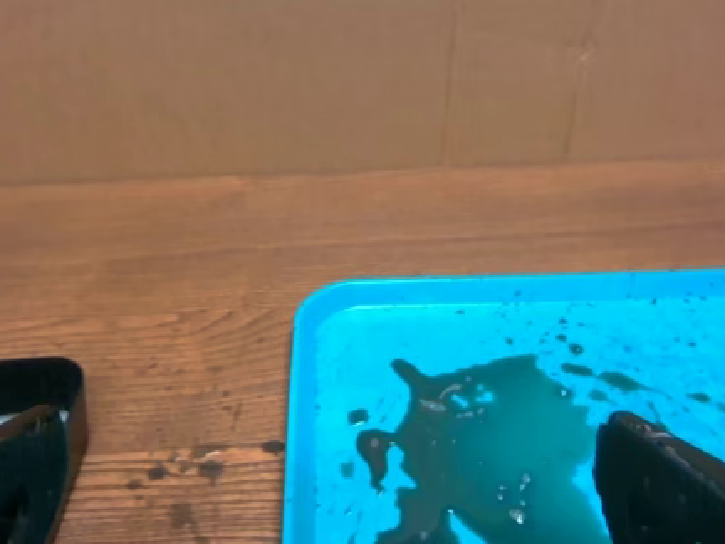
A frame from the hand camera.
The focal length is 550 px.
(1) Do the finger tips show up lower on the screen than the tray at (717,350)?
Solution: Yes.
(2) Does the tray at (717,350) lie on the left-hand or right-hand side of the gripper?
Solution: Right.
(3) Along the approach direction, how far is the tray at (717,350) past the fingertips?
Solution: 212 millimeters.
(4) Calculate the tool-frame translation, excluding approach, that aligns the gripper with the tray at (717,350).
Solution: Right: 248 millimeters, then down: 142 millimeters.
